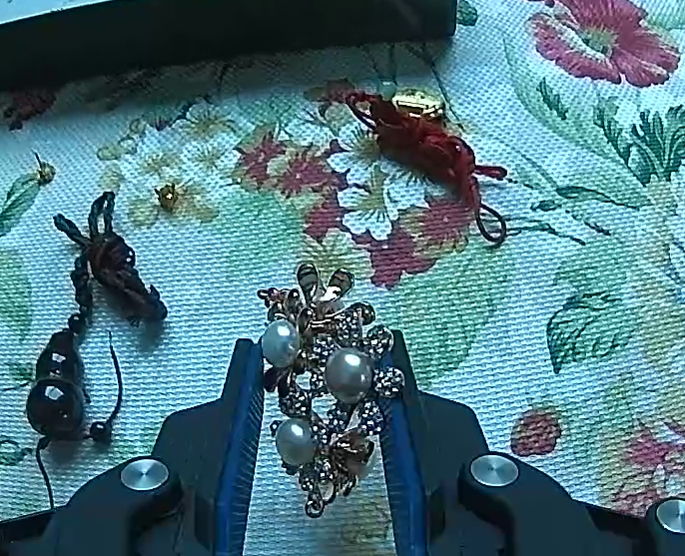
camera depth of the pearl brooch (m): 0.120
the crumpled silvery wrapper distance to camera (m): not in frame
